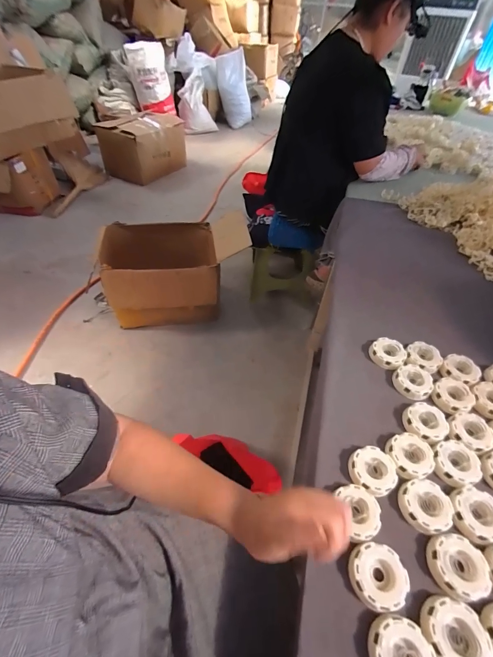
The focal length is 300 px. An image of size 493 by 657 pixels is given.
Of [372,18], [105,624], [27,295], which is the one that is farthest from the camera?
[27,295]

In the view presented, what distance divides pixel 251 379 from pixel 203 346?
0.30 m

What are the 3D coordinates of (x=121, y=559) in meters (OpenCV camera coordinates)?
(-0.165, 0.307, 0.395)

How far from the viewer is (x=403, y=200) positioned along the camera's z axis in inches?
42.18

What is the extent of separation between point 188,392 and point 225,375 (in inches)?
8.18

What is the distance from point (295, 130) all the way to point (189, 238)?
68.3 centimetres

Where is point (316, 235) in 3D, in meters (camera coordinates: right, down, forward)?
(0.307, -0.404, 1.302)

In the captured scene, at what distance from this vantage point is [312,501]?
0.885ft

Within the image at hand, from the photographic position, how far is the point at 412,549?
0.40m

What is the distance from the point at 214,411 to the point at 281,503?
3.235ft

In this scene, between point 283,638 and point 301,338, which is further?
point 301,338

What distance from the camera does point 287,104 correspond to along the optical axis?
1.19 metres

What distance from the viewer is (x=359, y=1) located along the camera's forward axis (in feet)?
3.16

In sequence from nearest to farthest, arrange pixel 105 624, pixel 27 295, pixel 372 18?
pixel 105 624
pixel 372 18
pixel 27 295

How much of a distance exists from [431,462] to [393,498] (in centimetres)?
8.3

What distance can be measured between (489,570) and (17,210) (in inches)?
115.44

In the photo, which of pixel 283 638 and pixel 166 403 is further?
pixel 166 403

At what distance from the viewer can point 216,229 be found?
153.0 cm

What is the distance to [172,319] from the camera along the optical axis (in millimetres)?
1582

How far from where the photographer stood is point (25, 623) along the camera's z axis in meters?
0.22

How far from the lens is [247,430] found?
121.4cm

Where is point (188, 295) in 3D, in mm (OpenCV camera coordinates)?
(-266, -152, 1367)

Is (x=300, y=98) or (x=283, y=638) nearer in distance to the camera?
(x=283, y=638)
